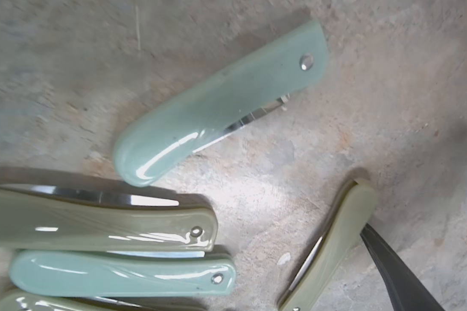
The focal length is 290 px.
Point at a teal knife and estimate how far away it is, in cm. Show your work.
Location: (244, 93)
Opposite edges: (115, 168), (326, 42)
Span in pixels = √((326 − 115)² + (168 − 42)²) = 246 px
Real span ≈ 9.5 cm
Distance = focal length × real span / span in pixels = 290 × 9.5 / 246 = 11.2 cm
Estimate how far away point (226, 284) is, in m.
0.15
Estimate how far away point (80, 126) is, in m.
0.11
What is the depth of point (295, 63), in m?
0.12
